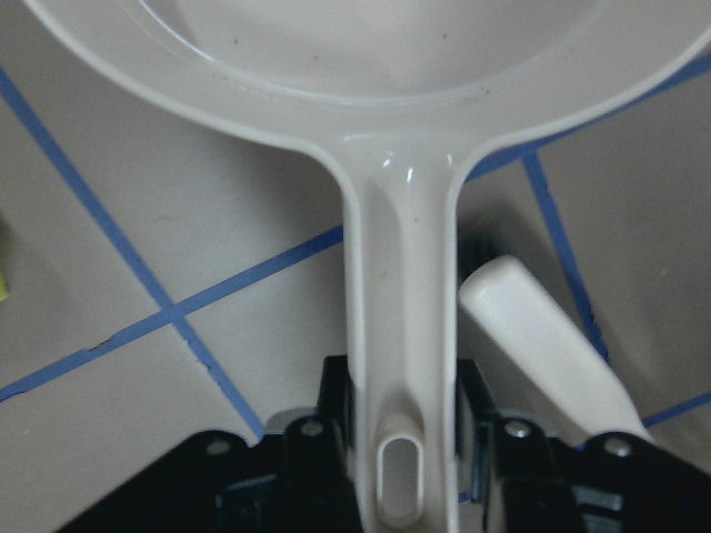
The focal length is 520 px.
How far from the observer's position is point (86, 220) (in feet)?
0.945

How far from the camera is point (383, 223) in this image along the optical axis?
0.150 meters

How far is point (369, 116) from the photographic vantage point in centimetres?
17.6

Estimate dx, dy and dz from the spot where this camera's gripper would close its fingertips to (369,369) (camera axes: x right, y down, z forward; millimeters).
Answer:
(-10, -8, -8)

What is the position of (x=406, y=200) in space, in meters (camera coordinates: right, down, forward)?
(0.012, -0.019, 0.151)

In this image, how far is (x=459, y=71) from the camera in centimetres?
19.1

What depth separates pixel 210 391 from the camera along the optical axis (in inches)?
12.95

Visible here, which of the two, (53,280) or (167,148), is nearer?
(167,148)

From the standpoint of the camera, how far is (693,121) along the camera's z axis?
0.282 metres

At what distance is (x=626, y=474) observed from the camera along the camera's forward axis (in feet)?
0.321

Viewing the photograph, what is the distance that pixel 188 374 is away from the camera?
1.064 feet

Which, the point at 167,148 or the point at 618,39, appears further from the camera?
the point at 167,148

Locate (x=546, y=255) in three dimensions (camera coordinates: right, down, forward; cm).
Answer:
(10.6, -0.5, 30.6)

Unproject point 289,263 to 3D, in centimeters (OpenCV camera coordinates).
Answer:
(-4.4, -0.1, 30.1)

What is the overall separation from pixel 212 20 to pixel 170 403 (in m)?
0.239

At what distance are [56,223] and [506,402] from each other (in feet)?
0.957

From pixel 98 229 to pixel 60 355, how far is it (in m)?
0.088

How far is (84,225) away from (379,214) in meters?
0.212

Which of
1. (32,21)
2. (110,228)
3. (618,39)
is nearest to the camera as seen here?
(618,39)

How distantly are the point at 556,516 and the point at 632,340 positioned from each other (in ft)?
0.947

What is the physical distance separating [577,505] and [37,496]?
0.394 m

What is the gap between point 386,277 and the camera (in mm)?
151

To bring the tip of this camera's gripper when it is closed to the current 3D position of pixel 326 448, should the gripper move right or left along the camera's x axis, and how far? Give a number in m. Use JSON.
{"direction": "left", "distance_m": 0.019}

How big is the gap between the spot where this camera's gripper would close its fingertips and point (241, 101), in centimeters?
10.5

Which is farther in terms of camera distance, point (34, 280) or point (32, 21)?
point (34, 280)

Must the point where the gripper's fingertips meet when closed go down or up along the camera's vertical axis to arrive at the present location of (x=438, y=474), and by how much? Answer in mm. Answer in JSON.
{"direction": "down", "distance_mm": 21}

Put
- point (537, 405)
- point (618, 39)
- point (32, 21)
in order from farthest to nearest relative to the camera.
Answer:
1. point (537, 405)
2. point (32, 21)
3. point (618, 39)
